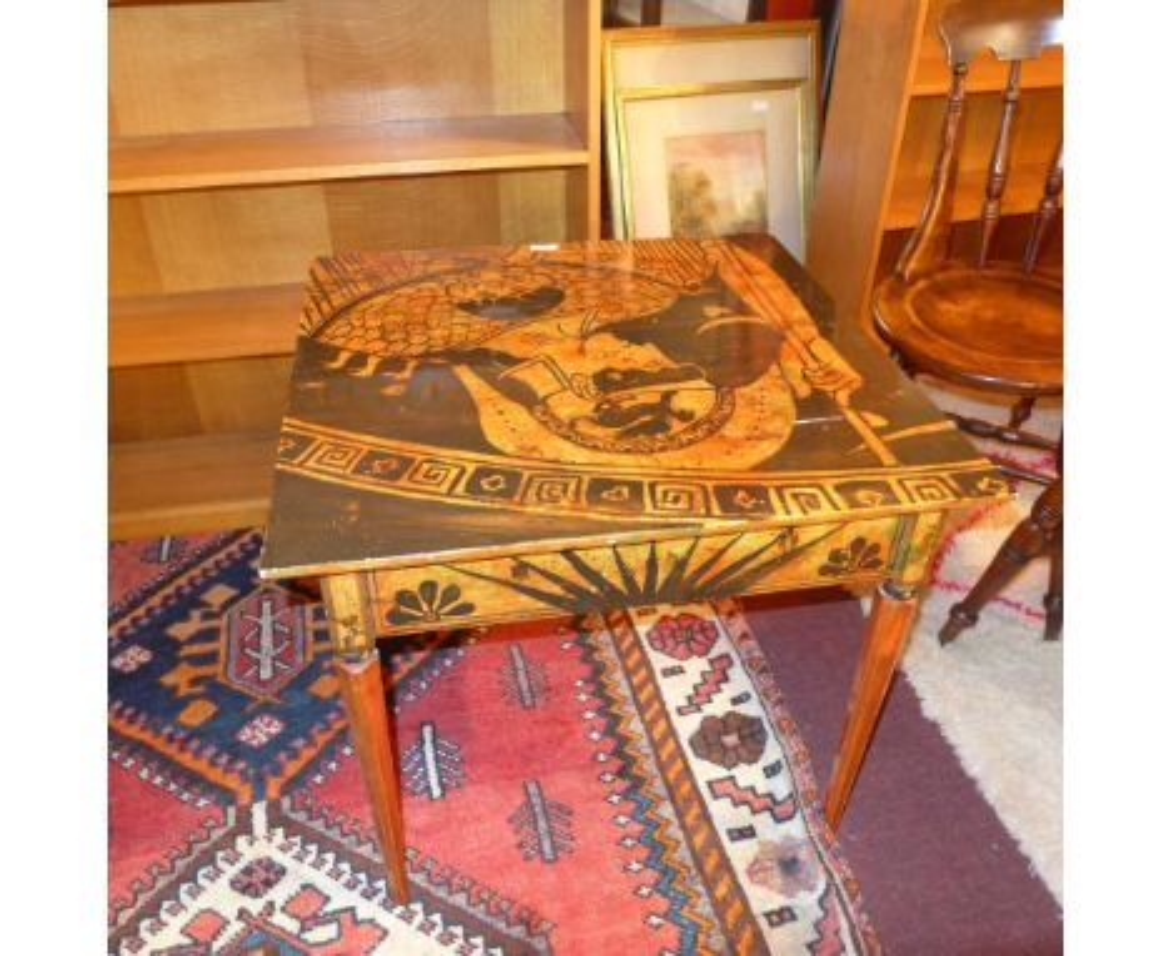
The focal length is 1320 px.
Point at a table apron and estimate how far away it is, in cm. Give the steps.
Pixel: (649, 574)
Edge pixels: (374, 604), (929, 544)
Size in pixels = √((929 - 374)² + (604 - 544)²) = 558 px
True size ≈ 56.5 cm
Depth = focal length · true size / size in pixels = 1320 · 56.5 / 558 = 133.7 cm
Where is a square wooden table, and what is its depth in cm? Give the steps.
Pixel: (596, 456)
Edge pixels: (276, 461), (987, 461)
Size in pixels = 987 - 276 = 711 px
True size ≈ 74.4 cm
Depth = focal length · true size / size in pixels = 1320 · 74.4 / 711 = 138.1 cm
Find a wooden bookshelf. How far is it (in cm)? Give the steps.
Pixel: (341, 153)
Edge pixels: (111, 163), (581, 143)
Size in pixels = √((581 - 111)² + (163 - 143)²) = 470 px
True size ≈ 67.0 cm
Depth = focal length · true size / size in pixels = 1320 · 67.0 / 470 = 188.2 cm
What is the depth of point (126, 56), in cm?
187.6
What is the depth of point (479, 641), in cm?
191.3
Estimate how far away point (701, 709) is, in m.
1.803
